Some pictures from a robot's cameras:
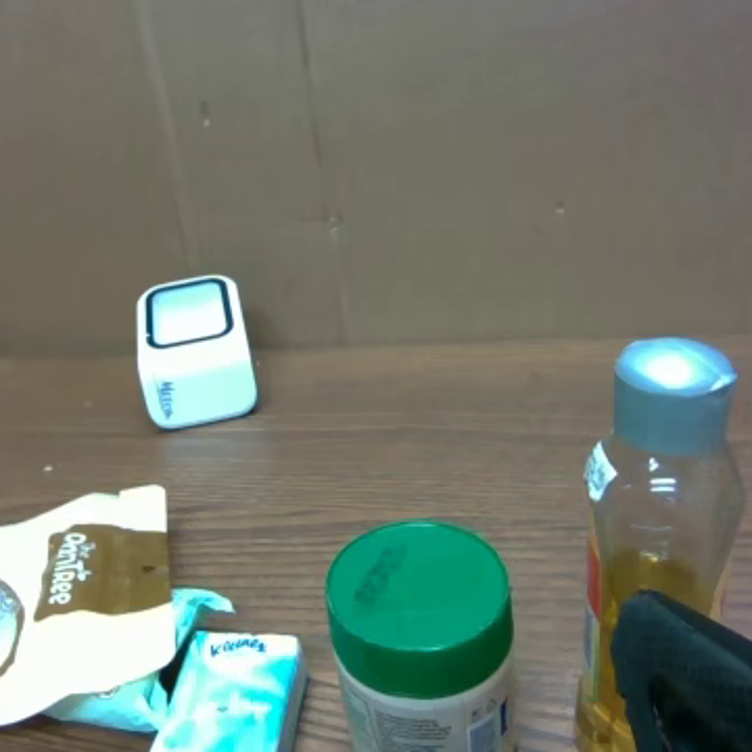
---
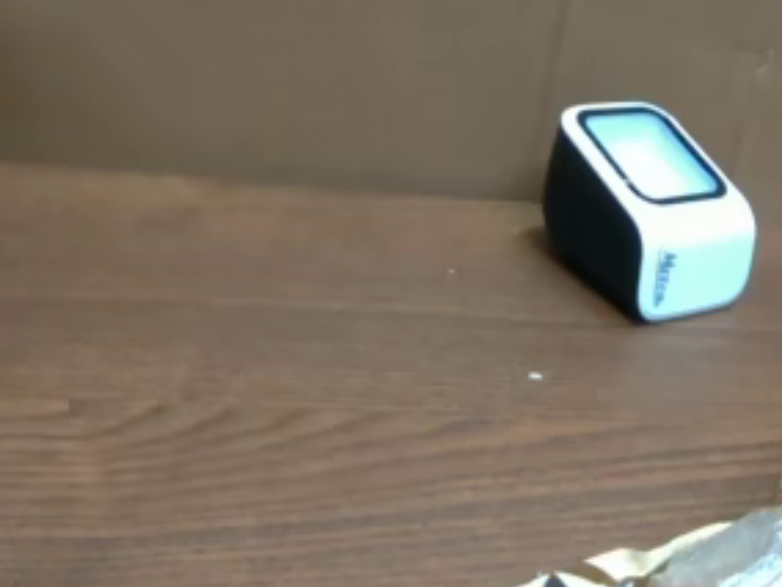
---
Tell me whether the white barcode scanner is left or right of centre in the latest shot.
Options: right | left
right
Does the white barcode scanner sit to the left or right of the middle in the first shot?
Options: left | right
left
